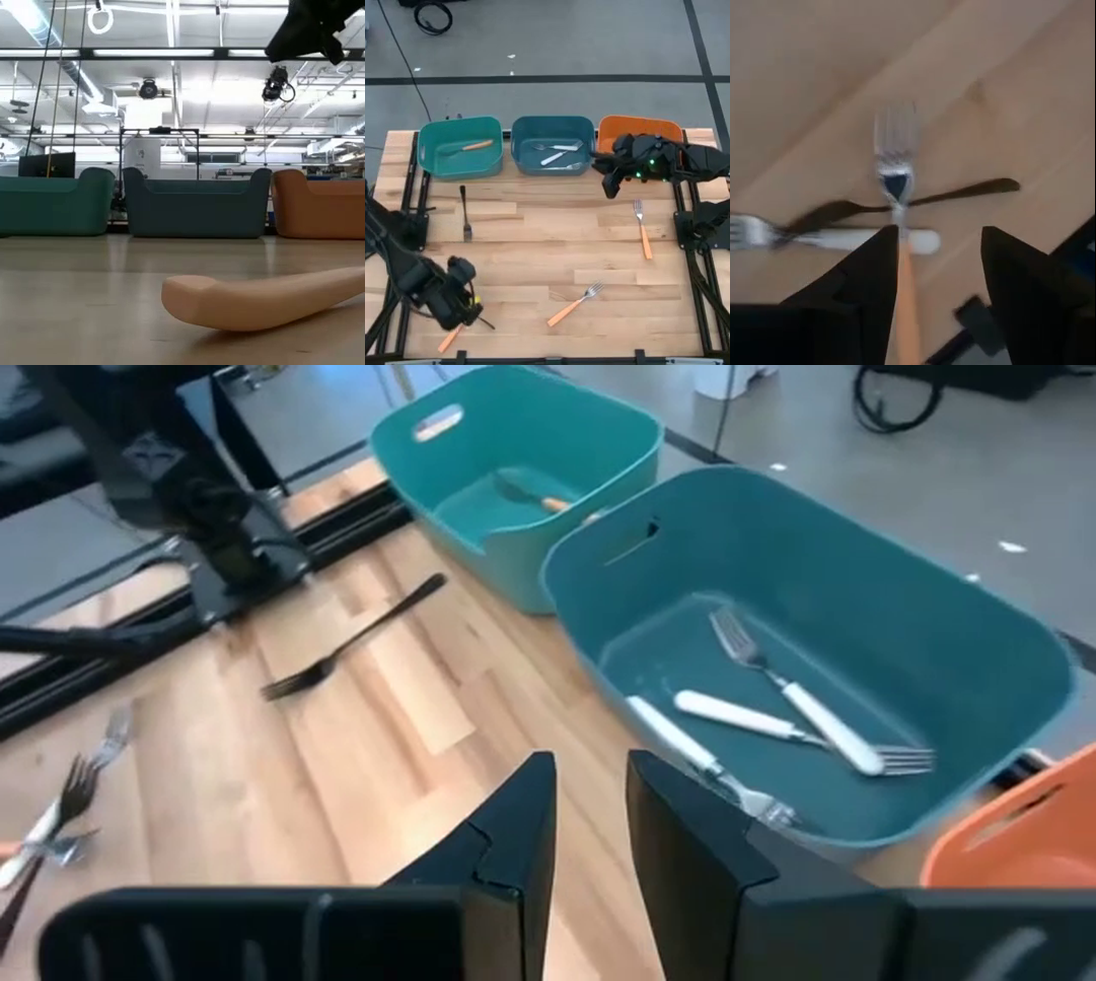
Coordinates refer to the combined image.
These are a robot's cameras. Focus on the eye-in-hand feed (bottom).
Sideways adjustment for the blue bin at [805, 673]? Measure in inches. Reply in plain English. Seen from the wrist camera, the blue bin at [805, 673] is offset from the fingertips by 7.5 inches right.
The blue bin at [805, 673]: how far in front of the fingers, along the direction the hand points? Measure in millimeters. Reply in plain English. In the gripper's forward direction, the gap from the tips to the blue bin at [805, 673] measures 303 millimeters.
